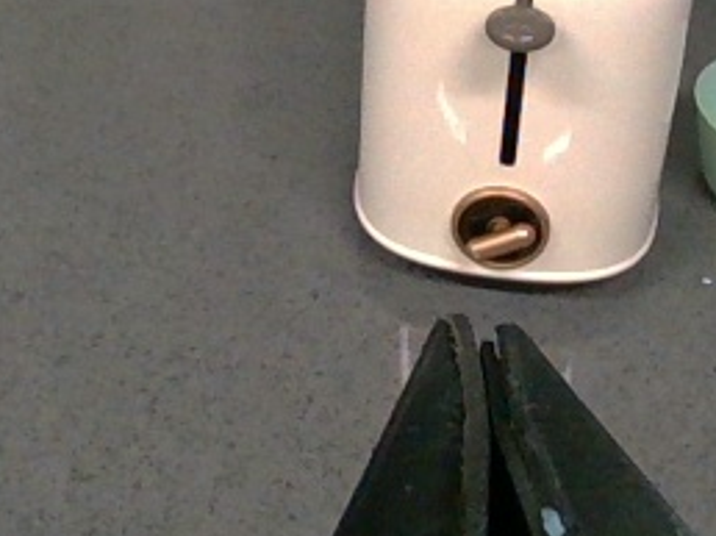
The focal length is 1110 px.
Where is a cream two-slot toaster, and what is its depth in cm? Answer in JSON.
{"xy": [523, 12], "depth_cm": 38.0}
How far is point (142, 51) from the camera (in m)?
0.660
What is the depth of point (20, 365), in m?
0.434
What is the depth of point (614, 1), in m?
0.393
